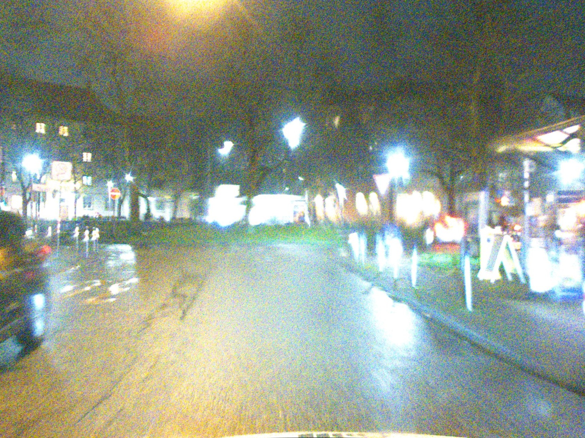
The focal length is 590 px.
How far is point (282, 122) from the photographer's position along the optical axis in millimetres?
33407

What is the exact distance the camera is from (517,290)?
10803mm

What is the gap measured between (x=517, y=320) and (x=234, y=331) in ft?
12.6

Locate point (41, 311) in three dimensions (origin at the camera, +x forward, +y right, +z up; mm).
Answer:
(6910, -2884, -1015)

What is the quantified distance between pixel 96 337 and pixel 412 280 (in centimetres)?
746

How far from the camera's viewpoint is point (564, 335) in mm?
6920

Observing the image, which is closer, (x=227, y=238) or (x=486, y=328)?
(x=486, y=328)

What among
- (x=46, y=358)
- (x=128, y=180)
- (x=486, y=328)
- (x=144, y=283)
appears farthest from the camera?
(x=128, y=180)

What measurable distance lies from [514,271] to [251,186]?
2019 cm

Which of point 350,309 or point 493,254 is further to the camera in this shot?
point 493,254

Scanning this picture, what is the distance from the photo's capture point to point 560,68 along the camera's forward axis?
15.2 meters

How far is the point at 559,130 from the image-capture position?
26.9 ft

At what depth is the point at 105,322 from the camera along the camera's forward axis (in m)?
8.34

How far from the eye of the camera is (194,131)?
110ft

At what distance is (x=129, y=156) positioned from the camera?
112ft

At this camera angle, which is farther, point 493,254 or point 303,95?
point 303,95

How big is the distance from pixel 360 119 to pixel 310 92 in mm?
12015

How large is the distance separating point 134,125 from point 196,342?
28.2 meters

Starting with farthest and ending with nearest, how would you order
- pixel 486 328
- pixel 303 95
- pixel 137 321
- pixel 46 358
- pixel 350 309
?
pixel 303 95 > pixel 350 309 > pixel 137 321 > pixel 486 328 > pixel 46 358

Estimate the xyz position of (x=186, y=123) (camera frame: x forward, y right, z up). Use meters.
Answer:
(33.95, -6.03, 5.22)

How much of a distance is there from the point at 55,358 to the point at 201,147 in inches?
1010

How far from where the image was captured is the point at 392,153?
75.3ft

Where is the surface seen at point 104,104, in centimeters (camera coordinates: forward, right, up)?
(3220, -1011, 587)
